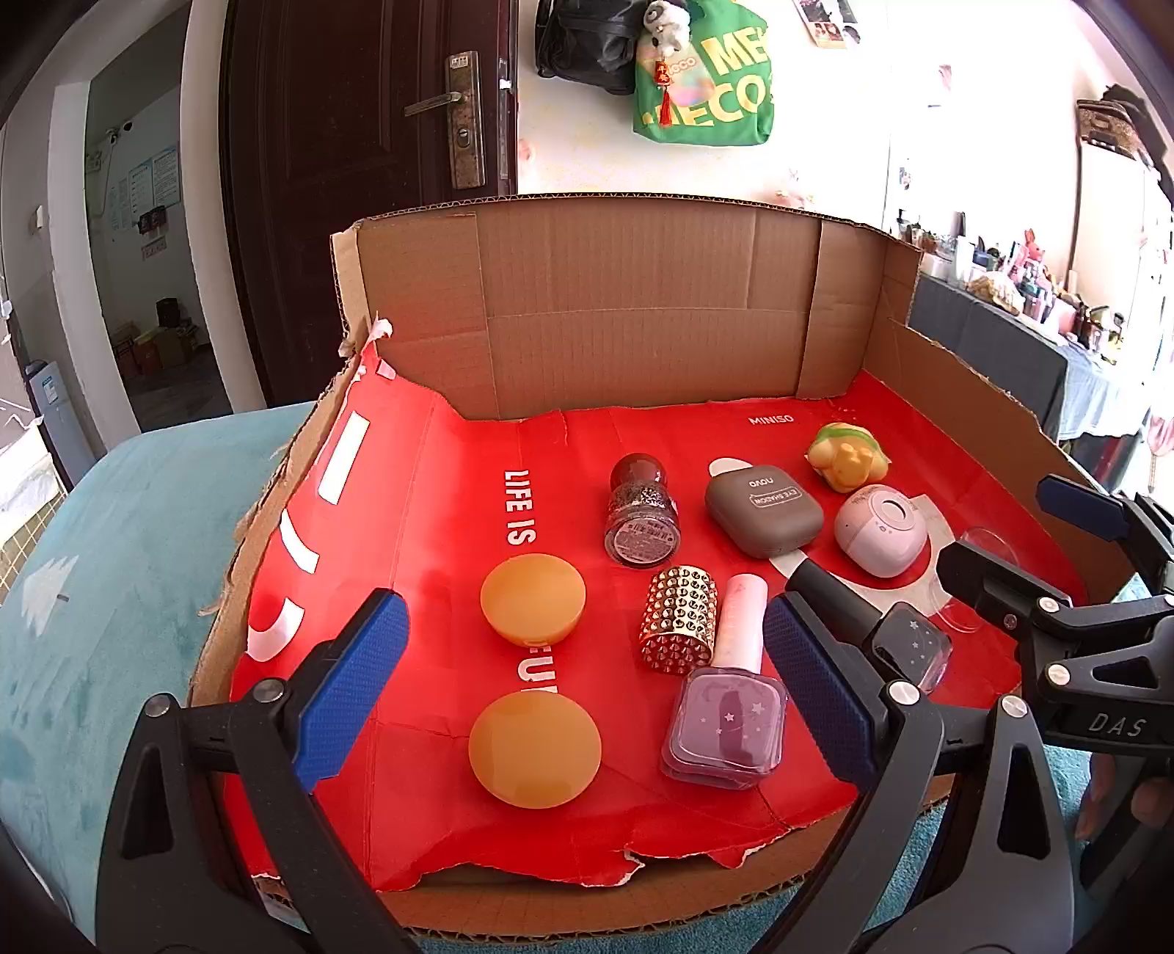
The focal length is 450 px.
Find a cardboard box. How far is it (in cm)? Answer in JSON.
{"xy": [632, 294], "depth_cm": 25.0}
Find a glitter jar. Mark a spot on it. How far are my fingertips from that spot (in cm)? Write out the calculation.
Where the fingertips would meet: pixel (581, 586), depth ≈ 13.1 cm
Glitter jar: pixel (643, 511), depth ≈ 17.4 cm
Forward = object depth - fingertip depth = 17.4 - 13.1 = 4.3 cm
Right of the fingertips ≈ 2.4 cm
Down from the fingertips ≈ -1.8 cm
Total distance = sqrt(forward^2 + right^2 + down^2) = sqrt(4.3^2 + 2.4^2 + (-1.8)^2) = 5.2 cm
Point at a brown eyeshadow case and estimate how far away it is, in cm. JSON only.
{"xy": [764, 507], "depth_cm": 18.5}
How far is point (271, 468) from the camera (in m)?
0.25
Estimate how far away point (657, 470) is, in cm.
20.2
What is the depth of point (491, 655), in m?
0.15
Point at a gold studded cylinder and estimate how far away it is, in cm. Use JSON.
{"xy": [679, 618], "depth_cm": 13.6}
